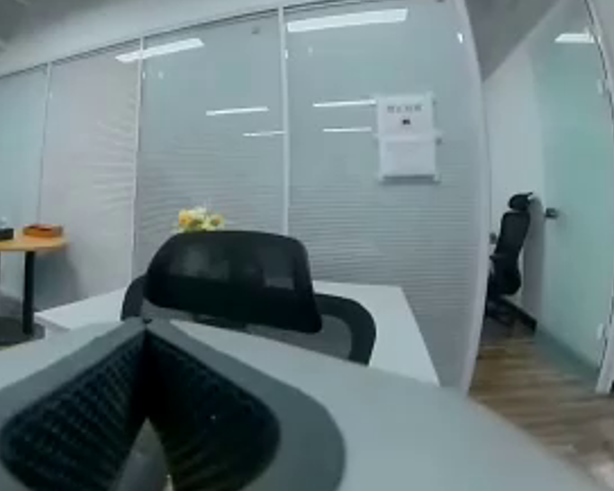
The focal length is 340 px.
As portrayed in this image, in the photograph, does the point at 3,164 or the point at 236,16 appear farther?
the point at 3,164

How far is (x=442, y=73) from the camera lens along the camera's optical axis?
6.266 ft

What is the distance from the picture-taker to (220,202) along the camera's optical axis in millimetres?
2141

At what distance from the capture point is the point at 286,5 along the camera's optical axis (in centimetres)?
193.1

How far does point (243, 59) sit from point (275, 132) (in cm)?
55.0

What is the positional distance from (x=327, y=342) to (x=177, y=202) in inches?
70.68

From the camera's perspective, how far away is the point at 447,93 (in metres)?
1.93

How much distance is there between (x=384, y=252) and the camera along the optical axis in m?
2.07

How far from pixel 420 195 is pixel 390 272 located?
446 millimetres

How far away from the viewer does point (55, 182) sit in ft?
7.53

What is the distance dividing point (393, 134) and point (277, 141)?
66.8 cm

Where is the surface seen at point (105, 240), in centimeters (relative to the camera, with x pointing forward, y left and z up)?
(227.5, 147.1, -2.2)

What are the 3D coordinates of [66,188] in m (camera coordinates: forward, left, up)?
(2.279, 1.911, 0.398)

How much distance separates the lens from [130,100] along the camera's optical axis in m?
2.14

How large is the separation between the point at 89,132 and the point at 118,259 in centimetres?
107.5

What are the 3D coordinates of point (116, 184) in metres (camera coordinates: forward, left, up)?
(2.220, 1.370, 0.418)

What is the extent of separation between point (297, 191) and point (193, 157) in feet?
2.38

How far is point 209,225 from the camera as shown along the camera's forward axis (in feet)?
4.53

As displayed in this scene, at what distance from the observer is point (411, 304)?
208.9 cm
